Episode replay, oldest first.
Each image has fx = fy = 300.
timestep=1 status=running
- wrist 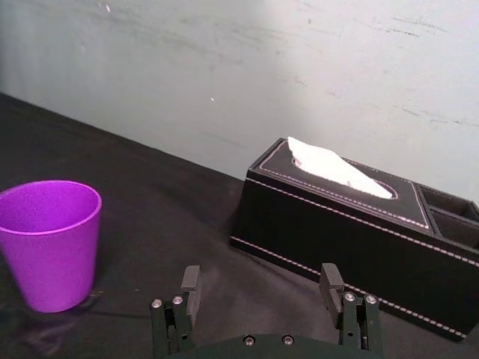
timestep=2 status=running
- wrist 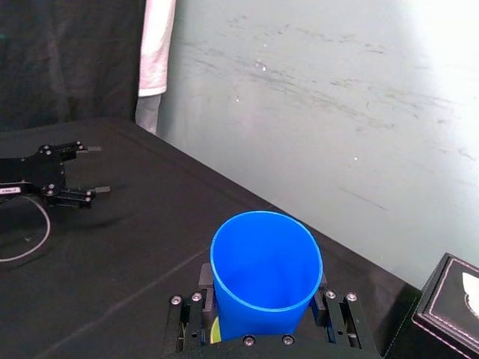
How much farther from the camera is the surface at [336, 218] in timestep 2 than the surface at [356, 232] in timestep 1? 527 mm
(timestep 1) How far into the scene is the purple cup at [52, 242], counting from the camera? 176 mm
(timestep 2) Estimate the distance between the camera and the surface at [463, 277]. 323 mm
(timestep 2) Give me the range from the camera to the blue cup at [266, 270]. 191 mm
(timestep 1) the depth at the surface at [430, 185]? 617 mm
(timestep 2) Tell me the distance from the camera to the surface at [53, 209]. 479 mm
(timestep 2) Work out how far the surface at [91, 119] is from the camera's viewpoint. 821 mm
